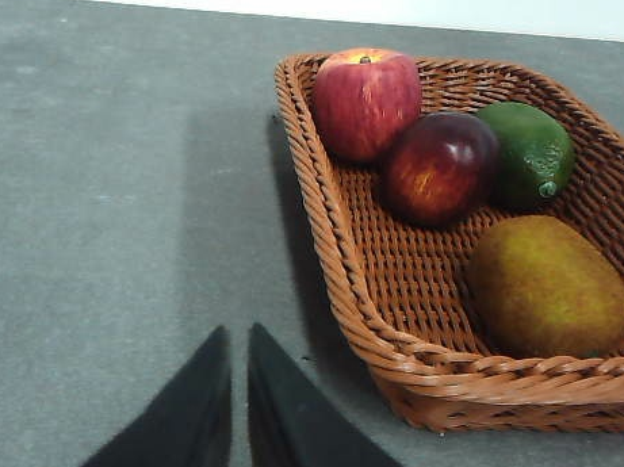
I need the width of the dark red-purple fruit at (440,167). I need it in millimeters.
It's about 68 mm across.
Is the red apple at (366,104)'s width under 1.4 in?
No
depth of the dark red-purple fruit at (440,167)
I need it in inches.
The camera is 12.7 in from the dark red-purple fruit at (440,167).
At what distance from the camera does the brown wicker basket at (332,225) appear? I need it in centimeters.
The depth is 26.2 cm.
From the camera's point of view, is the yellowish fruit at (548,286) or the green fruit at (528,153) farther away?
The green fruit, it's more distant.
